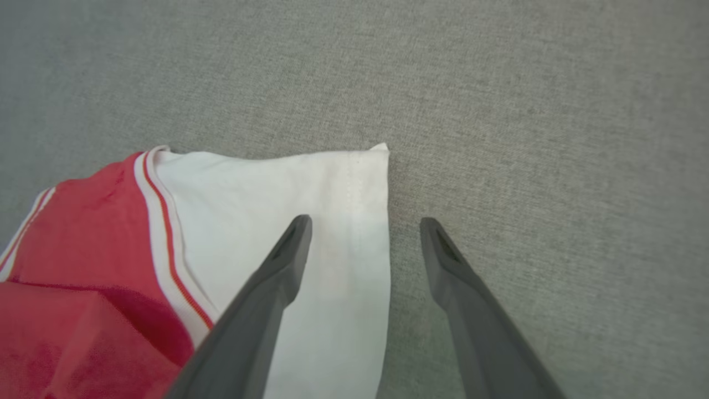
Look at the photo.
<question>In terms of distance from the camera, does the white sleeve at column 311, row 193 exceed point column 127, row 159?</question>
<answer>No</answer>
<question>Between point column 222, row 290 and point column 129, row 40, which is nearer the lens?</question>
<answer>Point column 222, row 290</answer>
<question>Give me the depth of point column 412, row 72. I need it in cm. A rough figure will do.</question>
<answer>~14 centimetres</answer>
